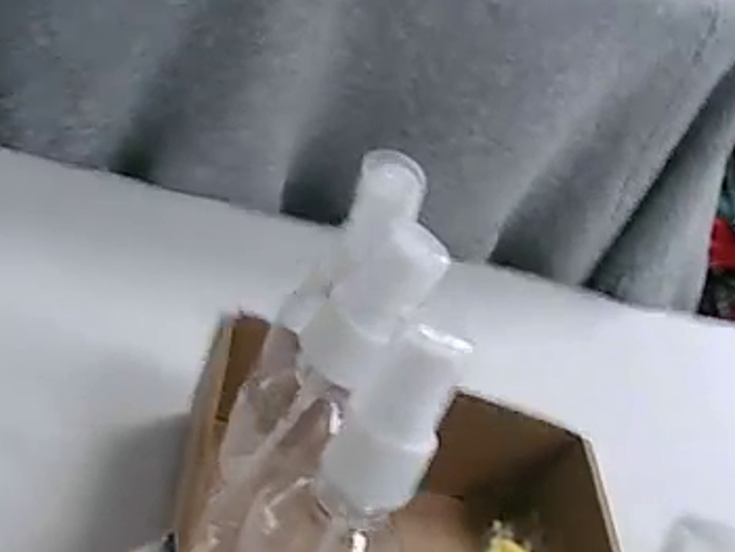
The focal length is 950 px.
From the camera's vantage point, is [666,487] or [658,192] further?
[658,192]

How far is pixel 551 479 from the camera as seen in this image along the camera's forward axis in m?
0.375

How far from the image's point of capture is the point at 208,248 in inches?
17.81

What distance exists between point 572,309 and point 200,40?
24.4 cm

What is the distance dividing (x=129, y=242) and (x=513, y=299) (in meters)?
0.209

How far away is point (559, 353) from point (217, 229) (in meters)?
0.185

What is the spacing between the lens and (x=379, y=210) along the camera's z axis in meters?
0.236

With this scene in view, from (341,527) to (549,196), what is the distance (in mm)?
365

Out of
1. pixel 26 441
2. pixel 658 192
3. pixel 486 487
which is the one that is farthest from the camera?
pixel 658 192

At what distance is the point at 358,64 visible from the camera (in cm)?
47.0

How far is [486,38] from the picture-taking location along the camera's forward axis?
0.466 m

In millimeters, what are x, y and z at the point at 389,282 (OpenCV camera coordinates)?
(5, 2, 228)

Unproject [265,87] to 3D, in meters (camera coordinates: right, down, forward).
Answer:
(-0.050, -0.092, 0.470)

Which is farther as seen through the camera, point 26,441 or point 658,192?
point 658,192

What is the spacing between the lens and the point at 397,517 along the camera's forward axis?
0.365m

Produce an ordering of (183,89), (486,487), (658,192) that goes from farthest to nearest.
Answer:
(658,192) → (183,89) → (486,487)

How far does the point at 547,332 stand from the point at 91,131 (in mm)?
255

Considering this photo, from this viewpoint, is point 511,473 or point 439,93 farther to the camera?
point 439,93

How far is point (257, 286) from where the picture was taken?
443 mm

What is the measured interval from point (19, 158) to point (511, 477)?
27.2cm

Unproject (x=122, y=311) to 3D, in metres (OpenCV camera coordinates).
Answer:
(-0.103, 0.015, 0.394)

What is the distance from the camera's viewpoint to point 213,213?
0.477m

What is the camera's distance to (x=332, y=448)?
20.9 cm
